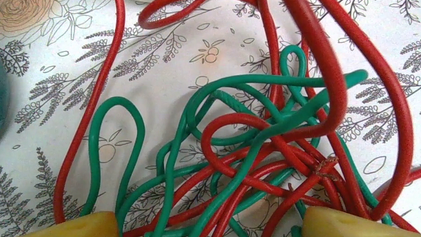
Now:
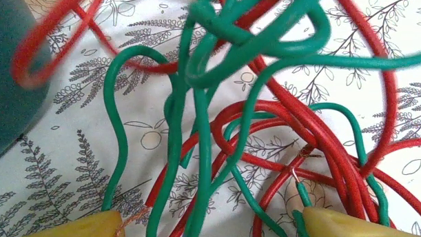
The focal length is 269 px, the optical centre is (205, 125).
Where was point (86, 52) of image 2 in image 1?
[45, 69]
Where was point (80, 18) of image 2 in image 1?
[40, 35]
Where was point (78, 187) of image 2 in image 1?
[37, 204]
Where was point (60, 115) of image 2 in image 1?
[21, 134]
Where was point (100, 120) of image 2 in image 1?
[58, 137]
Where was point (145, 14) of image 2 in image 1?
[101, 24]
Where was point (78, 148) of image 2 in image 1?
[37, 165]
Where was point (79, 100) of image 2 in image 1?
[38, 118]
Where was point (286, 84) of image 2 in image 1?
hidden
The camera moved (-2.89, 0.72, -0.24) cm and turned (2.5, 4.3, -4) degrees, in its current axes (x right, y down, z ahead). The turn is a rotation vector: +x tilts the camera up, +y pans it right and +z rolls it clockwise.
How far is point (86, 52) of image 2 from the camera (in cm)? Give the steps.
Match in image 1: (45, 69)
Lens distortion: small
Without the rotation = (45, 69) rotated by (-2.5, -4.3, 4) degrees = (22, 67)
Disparity in x = 22 - 86 = -64 px
Pixels from centre = 22 - 205 = -183 px
Depth = (focal length × move right - pixels from centre × move ahead) / disparity = (269 × (-2.89) - (-183) × (-0.24)) / (-64) = (-777.41 - 43.92) / (-64) = -821.33 / (-64) = 12.8 cm
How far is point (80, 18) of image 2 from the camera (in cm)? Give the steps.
Match in image 1: (40, 35)
Lens distortion: small
Without the rotation = (40, 35) rotated by (-2.5, -4.3, 4) degrees = (20, 31)
Disparity in x = 20 - 80 = -60 px
Pixels from centre = 20 - 205 = -185 px
Depth = (focal length × move right - pixels from centre × move ahead) / disparity = (269 × (-2.89) - (-185) × (-0.24)) / (-60) = (-777.41 - 44.4) / (-60) = -821.81 / (-60) = 13.7 cm
